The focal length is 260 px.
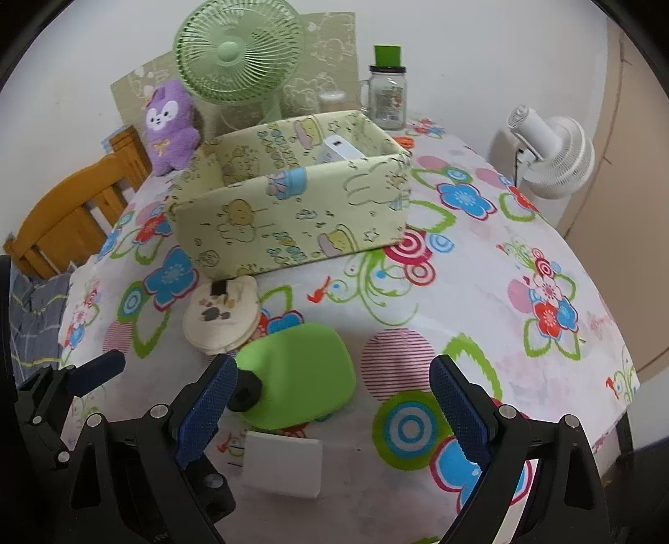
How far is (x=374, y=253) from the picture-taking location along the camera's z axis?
24.5 cm

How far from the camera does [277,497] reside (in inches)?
4.98

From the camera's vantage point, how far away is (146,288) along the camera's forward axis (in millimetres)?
249

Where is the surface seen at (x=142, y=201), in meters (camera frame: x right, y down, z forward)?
(-0.384, -0.172, 0.394)

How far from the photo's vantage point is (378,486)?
0.13 meters

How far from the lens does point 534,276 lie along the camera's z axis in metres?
0.21

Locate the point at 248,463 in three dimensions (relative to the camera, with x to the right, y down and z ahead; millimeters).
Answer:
(-50, 106, 122)

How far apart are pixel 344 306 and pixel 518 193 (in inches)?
12.88

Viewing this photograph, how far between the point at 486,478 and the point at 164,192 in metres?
0.56

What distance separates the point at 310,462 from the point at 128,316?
0.834ft

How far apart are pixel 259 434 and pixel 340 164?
185 mm

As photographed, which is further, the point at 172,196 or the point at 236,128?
the point at 236,128

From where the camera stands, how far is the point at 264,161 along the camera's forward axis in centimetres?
28.4

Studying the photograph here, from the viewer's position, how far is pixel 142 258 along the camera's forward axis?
0.28 meters

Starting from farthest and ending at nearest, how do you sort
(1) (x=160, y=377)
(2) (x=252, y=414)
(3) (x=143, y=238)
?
(3) (x=143, y=238) > (1) (x=160, y=377) > (2) (x=252, y=414)

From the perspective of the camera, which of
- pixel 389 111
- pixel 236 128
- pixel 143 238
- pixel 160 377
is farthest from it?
pixel 236 128

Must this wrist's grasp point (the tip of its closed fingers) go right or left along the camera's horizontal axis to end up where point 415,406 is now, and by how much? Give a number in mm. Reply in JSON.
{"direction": "right", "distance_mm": 56}

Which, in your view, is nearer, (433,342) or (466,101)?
(433,342)

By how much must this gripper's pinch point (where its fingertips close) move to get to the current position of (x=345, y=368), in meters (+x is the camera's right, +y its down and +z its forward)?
(0.008, 0.020, 0.045)

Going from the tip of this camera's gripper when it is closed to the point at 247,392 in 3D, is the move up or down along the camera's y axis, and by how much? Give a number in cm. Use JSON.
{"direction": "down", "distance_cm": 3.4}

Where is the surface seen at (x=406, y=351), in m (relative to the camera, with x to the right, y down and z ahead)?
(0.055, 0.049, 0.184)

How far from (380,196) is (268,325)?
0.14 meters

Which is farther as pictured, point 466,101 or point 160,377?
point 466,101

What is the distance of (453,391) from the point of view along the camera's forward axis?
8.6 cm

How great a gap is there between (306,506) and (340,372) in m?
0.10

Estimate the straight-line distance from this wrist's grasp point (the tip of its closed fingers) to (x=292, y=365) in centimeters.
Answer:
6.1

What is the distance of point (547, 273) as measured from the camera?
210 millimetres
